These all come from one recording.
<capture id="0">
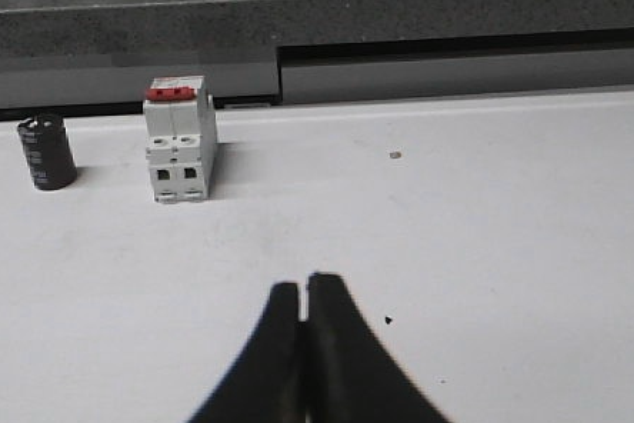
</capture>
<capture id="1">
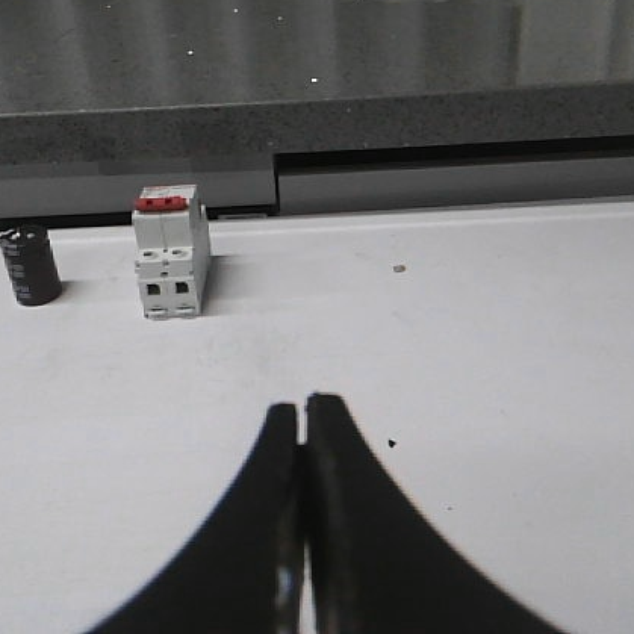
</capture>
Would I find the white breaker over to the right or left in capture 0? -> Left.
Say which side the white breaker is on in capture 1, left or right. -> Left.
